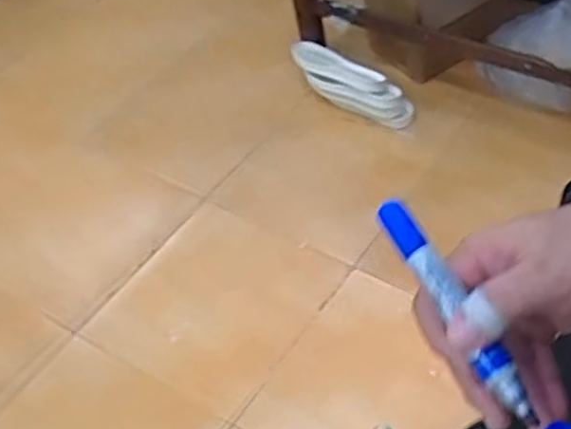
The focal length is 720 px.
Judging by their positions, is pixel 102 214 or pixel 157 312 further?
pixel 102 214

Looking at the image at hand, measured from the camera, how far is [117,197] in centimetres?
163.5

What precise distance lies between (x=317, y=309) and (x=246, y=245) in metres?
0.214

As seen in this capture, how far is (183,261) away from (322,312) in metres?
0.306

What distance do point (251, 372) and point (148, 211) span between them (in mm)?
490

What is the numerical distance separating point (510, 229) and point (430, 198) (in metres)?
1.162

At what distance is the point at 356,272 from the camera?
1415 millimetres

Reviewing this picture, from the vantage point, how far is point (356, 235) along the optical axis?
1.460 meters

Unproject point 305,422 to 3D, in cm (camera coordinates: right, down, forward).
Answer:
(3.6, 36.3, 124.3)

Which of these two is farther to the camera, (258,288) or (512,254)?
(258,288)

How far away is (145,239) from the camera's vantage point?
162.9cm

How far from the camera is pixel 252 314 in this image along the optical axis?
1391 mm

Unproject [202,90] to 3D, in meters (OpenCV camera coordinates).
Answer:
(-0.205, -0.320, 1.989)

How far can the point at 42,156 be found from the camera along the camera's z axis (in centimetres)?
192.7

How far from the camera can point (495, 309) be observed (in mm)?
317

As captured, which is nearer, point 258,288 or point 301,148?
point 258,288

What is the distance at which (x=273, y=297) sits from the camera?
1.410 m

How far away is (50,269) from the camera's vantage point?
1569mm

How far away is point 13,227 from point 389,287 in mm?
786

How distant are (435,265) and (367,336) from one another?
1.005m

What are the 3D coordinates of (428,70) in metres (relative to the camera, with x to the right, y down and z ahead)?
(0.349, -0.349, 1.741)

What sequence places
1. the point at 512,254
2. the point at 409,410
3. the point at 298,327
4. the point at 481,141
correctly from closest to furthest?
the point at 512,254, the point at 409,410, the point at 298,327, the point at 481,141

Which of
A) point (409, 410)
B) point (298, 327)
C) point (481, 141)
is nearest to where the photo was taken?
point (409, 410)
